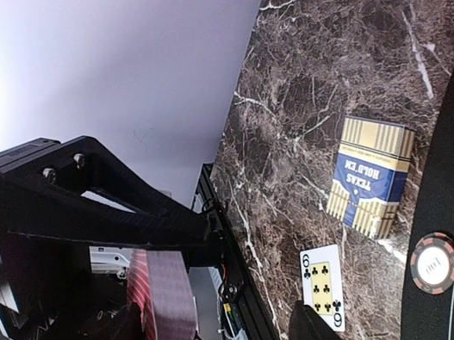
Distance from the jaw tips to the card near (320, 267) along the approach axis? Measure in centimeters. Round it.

15 centimetres

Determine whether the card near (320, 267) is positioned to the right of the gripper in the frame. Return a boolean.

True

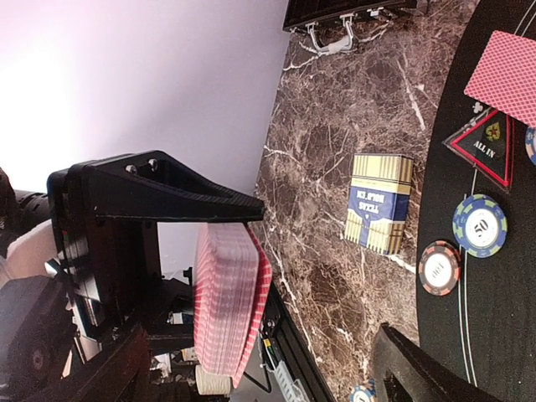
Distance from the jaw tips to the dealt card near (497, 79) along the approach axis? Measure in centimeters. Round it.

10 centimetres

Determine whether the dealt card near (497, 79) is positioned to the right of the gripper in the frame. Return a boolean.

True

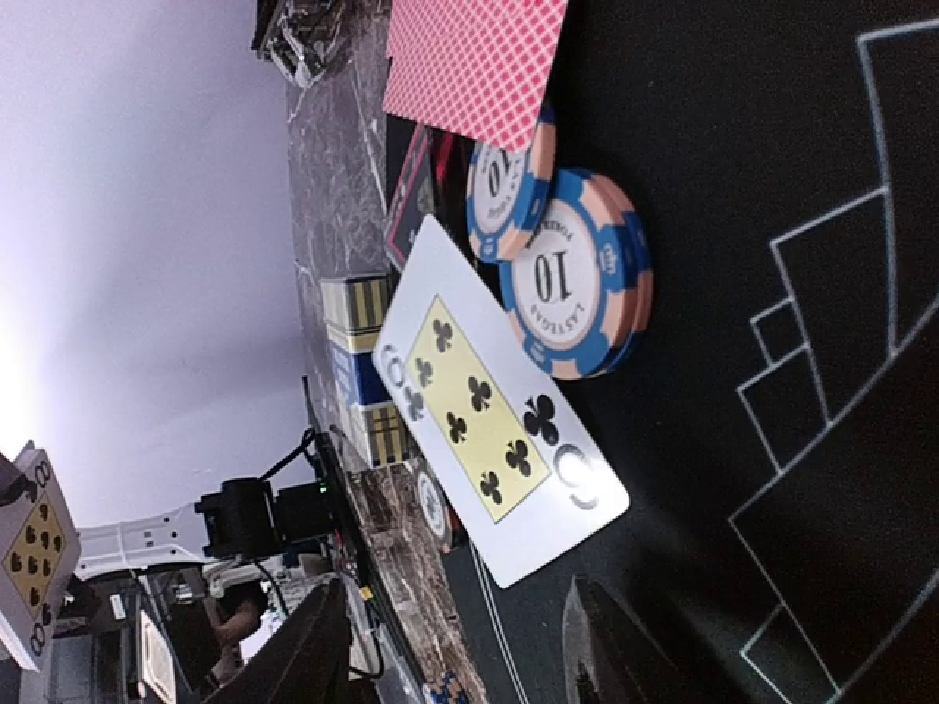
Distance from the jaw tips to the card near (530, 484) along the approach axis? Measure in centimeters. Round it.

3 centimetres

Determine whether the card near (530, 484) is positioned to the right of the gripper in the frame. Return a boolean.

True

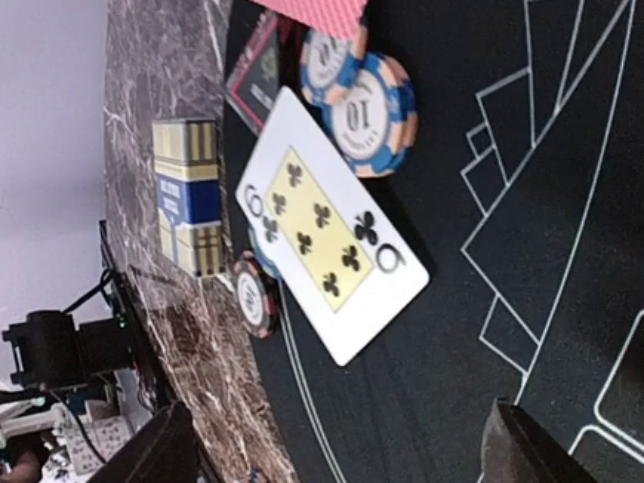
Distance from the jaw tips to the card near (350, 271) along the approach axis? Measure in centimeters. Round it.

8 centimetres

